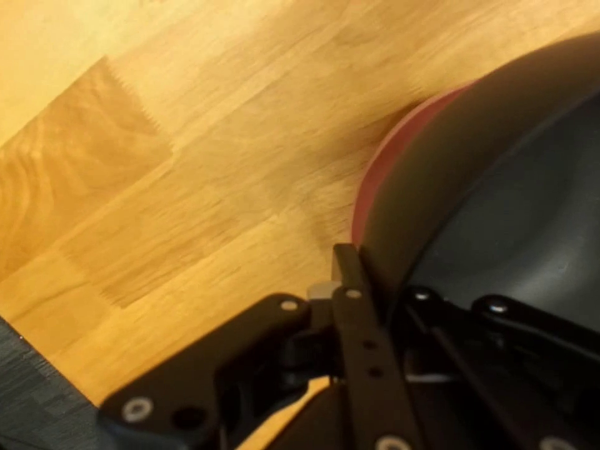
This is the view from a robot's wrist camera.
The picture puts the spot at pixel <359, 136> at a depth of 30.8 cm.
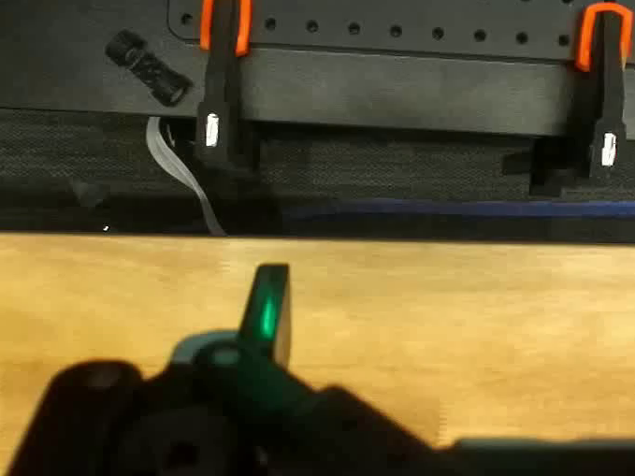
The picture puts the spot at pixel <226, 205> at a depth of 118.5 cm.
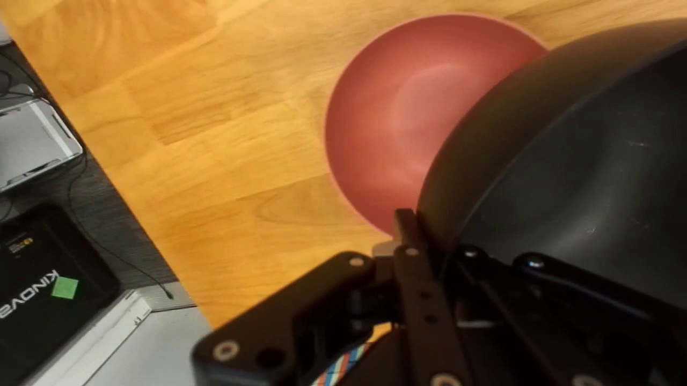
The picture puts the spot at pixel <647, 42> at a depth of 10.3 cm.
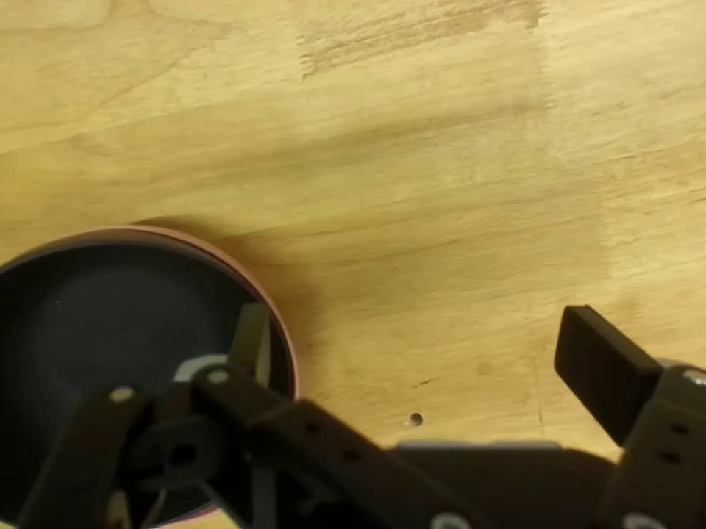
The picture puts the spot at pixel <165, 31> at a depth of 28.9 cm.
